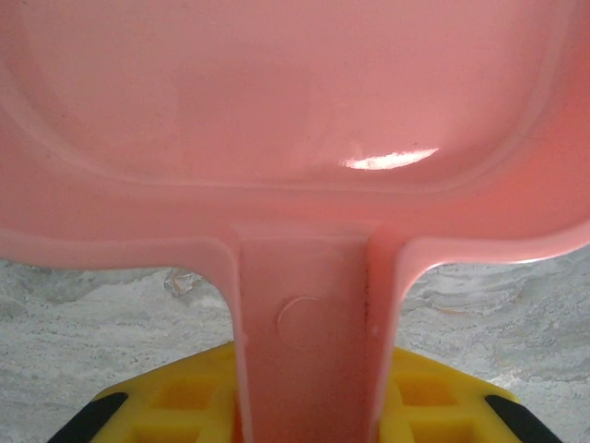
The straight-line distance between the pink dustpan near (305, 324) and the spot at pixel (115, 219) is 4 centimeters.
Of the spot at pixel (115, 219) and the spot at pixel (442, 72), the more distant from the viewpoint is the spot at pixel (442, 72).
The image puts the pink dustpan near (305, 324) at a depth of 6 centimeters.
